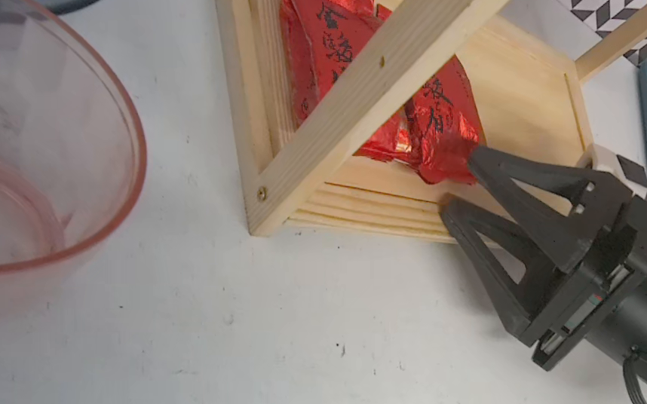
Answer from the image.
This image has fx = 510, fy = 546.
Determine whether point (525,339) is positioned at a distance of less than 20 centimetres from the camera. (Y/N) N
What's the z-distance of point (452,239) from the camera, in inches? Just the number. 12.0
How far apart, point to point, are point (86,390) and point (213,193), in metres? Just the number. 0.095
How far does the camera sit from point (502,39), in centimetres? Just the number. 40.8
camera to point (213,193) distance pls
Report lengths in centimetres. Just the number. 27.2
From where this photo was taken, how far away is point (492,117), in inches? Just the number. 14.6
